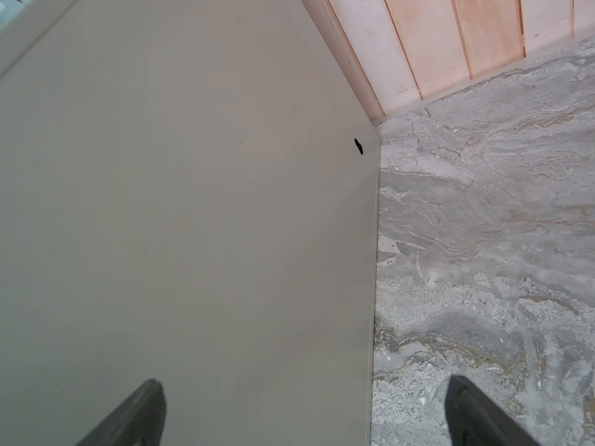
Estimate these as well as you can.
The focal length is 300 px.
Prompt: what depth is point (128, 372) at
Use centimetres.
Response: 13.1 cm

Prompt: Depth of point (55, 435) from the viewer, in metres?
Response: 0.108 m

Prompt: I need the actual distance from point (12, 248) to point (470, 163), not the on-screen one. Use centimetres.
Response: 41.0 cm

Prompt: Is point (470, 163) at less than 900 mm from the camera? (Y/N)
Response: Y

